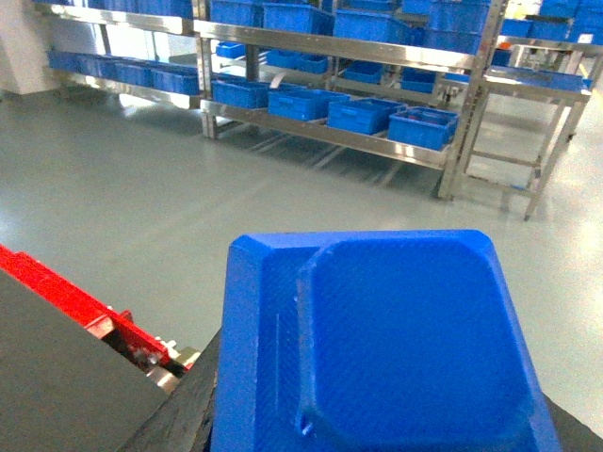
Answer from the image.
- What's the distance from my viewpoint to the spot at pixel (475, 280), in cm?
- Roughly 6.2 centimeters from the viewpoint.
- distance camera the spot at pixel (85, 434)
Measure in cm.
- That's 36.4 centimeters.
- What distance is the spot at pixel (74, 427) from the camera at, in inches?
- Approximately 14.5 inches.
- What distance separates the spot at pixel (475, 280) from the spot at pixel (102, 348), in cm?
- Around 48.5 centimeters.
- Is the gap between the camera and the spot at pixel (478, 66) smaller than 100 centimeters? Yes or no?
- No.
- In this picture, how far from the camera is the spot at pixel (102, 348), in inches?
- I'd estimate 17.5 inches.
